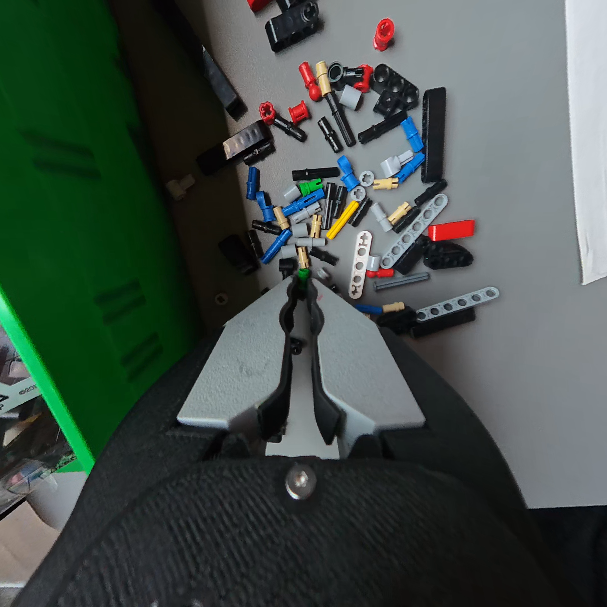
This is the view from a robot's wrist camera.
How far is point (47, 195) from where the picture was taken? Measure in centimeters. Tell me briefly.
From the viewpoint of this photo, point (47, 195) is 6.8cm away.
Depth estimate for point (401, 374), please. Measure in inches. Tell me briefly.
The depth of point (401, 374) is 3.0in.
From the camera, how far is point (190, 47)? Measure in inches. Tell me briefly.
In this image, the depth of point (190, 47) is roughly 4.5in.
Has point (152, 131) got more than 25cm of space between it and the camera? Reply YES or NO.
NO.
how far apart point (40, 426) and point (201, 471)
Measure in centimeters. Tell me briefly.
The distance from point (40, 426) to point (201, 471) is 10.8cm.
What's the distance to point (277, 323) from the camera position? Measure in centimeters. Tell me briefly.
In camera coordinates, point (277, 323) has a depth of 9.7cm.
